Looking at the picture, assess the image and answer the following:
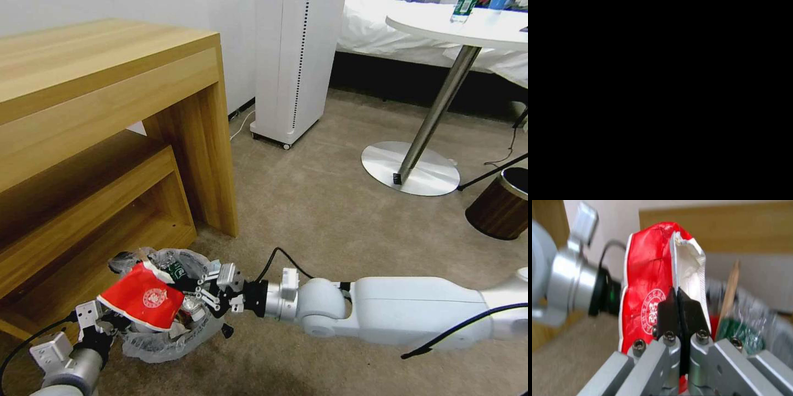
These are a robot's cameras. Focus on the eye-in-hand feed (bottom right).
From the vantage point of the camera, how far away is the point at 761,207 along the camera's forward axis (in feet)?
1.17

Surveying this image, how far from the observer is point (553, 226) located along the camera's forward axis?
829 mm

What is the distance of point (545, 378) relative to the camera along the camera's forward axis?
0.67m

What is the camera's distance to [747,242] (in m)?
0.39

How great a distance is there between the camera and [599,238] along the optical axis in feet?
3.89

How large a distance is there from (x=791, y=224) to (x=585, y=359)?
0.86m

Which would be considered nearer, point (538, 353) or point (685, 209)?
point (685, 209)

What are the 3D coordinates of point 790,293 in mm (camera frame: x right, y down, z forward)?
(733, -18, 847)

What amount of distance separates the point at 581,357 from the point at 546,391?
16.3 cm

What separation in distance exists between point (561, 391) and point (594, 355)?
0.18 metres

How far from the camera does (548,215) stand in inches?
31.41

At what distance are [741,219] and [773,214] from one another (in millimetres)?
68

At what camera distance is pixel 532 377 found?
68.1 cm

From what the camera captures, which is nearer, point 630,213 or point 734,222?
point 734,222

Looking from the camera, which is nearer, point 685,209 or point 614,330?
point 685,209

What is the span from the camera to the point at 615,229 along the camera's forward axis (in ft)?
3.65

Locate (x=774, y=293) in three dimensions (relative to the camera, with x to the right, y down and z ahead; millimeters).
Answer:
(663, -19, 878)

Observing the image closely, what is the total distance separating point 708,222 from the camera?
41.3cm

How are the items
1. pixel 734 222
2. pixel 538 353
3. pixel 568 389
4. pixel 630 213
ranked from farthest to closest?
pixel 630 213 → pixel 538 353 → pixel 568 389 → pixel 734 222

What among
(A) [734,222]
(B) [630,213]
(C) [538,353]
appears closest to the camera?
(A) [734,222]

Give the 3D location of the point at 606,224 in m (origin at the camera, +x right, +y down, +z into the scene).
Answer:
(-0.418, -0.414, 1.123)

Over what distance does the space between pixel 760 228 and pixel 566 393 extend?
2.618 feet

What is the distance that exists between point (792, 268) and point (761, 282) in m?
0.15
